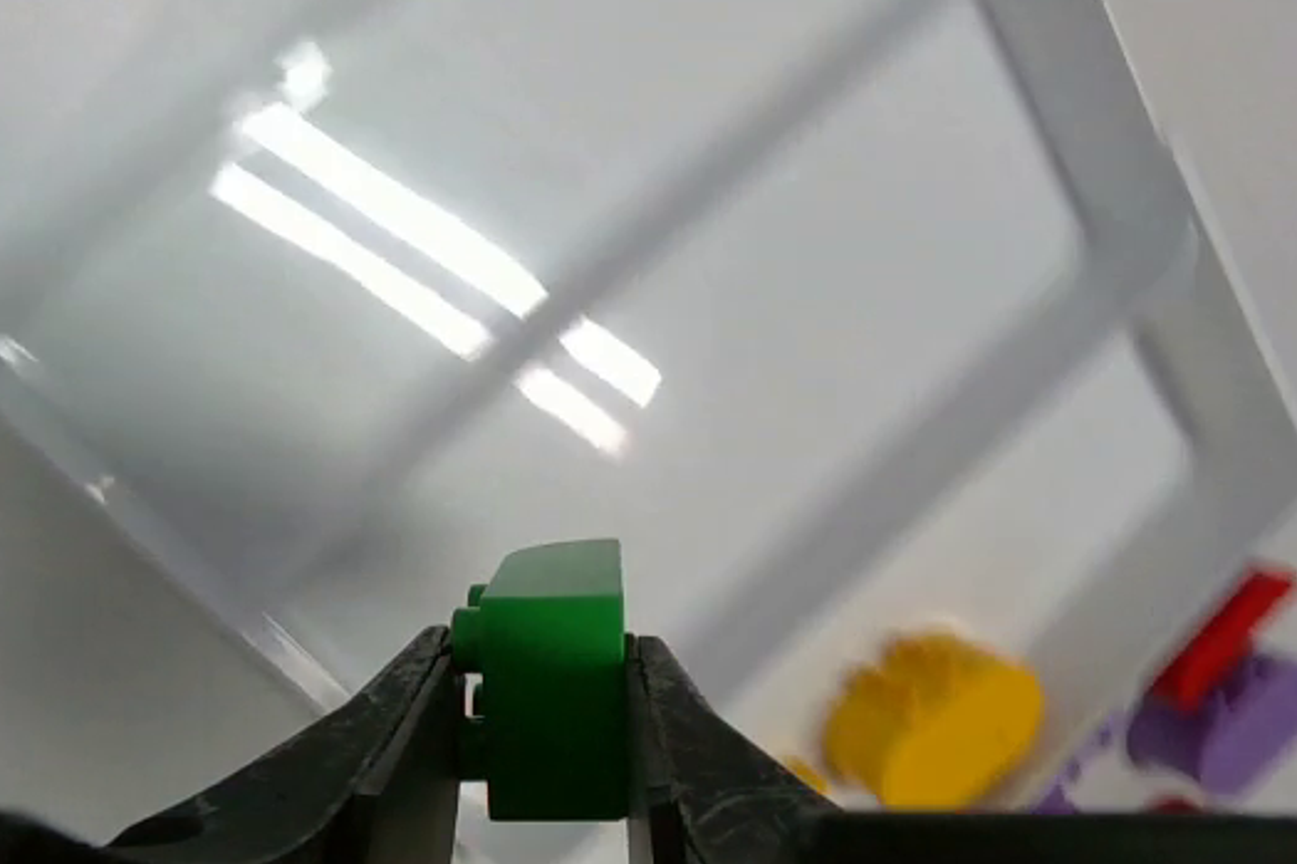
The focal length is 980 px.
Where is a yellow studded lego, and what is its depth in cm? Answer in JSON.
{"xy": [936, 721], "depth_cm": 28.9}
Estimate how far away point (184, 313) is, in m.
0.224
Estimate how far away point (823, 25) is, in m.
0.260
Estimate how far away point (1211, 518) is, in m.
0.355
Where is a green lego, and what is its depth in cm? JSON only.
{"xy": [540, 630], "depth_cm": 12.8}
